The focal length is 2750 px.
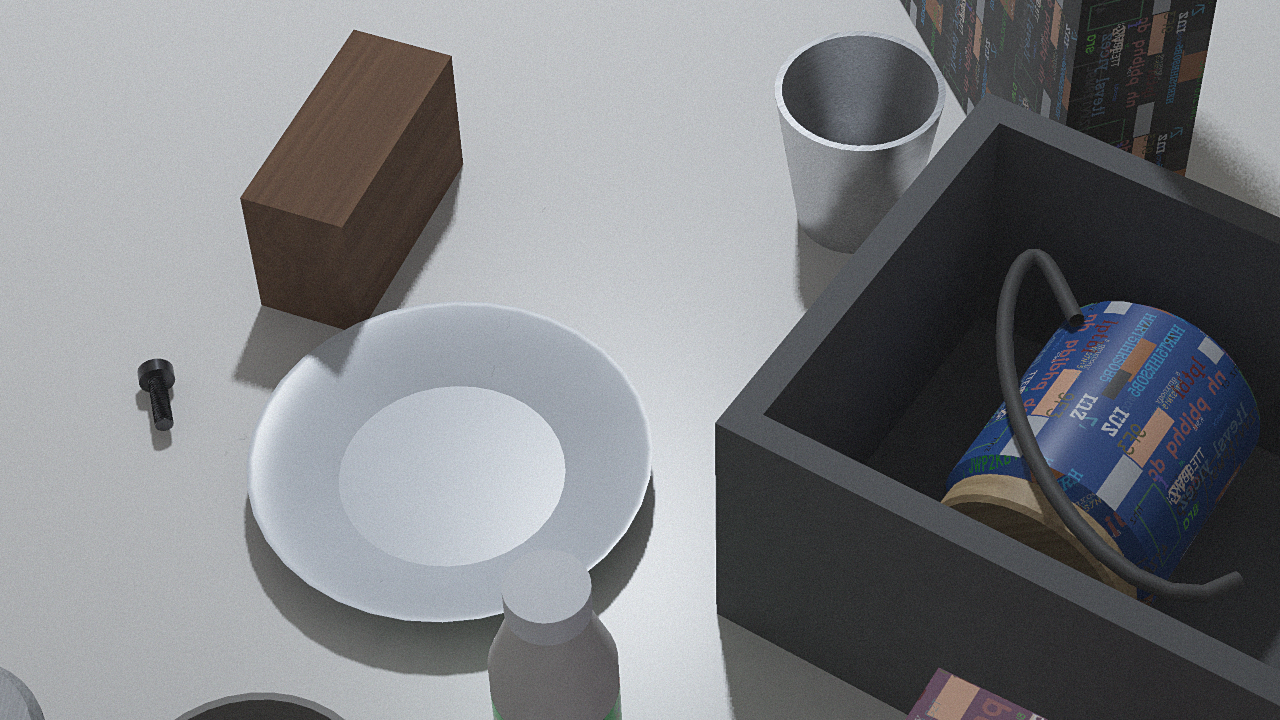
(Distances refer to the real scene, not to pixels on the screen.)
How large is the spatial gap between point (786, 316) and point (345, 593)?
23.5 centimetres

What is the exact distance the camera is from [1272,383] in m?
1.092

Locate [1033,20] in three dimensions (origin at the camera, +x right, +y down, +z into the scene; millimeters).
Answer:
(163, -141, 1137)

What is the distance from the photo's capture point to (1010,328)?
3.463ft

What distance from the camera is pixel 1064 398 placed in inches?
40.56

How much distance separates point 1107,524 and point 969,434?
0.136 m

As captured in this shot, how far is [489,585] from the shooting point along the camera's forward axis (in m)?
1.077

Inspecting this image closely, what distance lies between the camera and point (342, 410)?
1.140 meters

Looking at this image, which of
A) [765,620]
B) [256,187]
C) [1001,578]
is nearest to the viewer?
[1001,578]

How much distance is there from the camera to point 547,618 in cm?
90.5

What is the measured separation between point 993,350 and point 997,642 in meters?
0.210

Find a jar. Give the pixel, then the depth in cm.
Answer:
(1116,442), 101.5 cm

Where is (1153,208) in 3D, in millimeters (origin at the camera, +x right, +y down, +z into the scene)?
(199, -59, 1064)

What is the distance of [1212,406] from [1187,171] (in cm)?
21.6

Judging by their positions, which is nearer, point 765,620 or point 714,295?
point 765,620

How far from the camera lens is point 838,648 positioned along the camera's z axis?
1045 mm

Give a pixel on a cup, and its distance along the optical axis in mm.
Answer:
(855,110), 1206 mm

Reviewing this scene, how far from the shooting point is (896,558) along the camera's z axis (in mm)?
979

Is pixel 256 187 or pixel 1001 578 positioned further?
pixel 256 187
